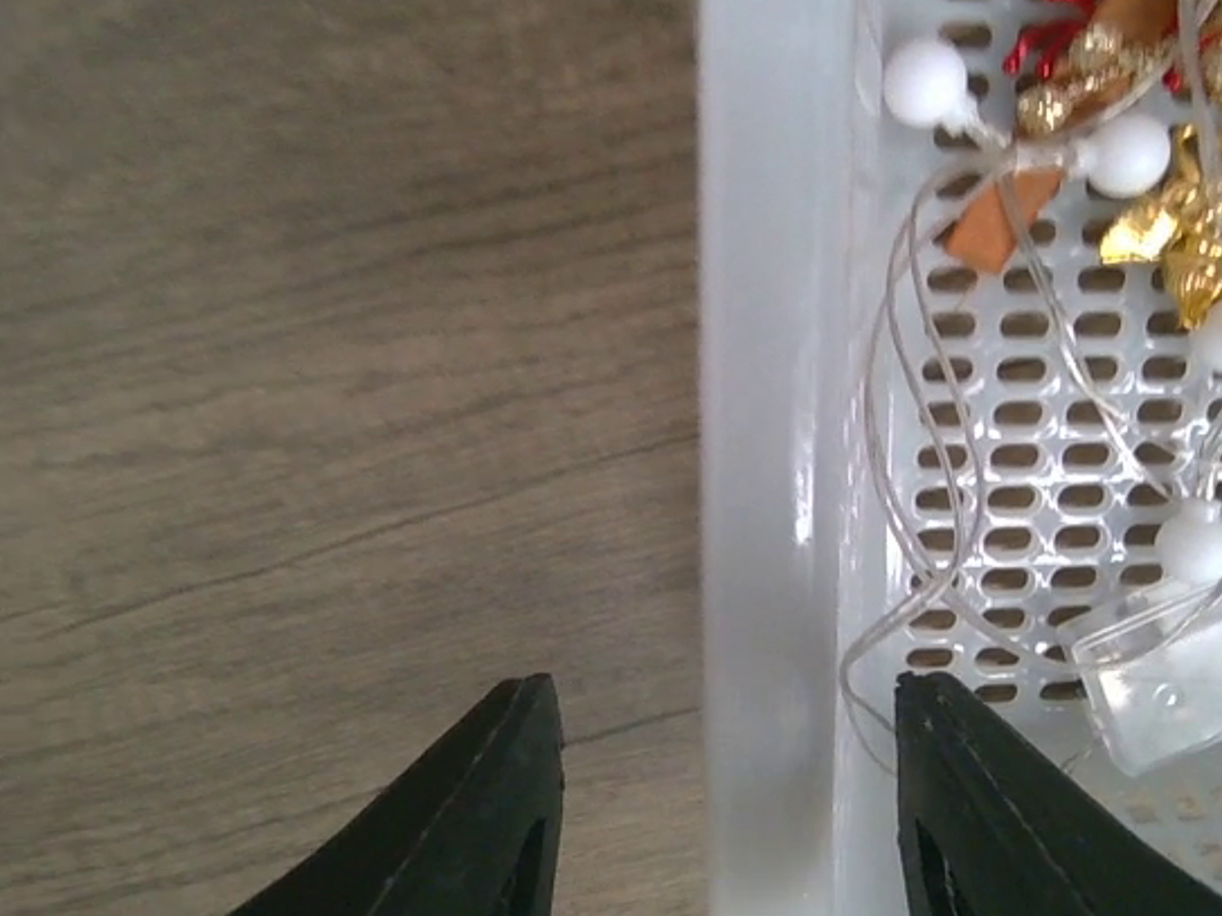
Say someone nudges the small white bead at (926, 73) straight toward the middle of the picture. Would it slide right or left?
left

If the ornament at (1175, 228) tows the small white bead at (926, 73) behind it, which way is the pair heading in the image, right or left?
right

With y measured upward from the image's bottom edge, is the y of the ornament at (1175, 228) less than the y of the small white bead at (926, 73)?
yes

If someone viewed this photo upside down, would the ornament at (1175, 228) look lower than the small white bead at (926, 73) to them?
no

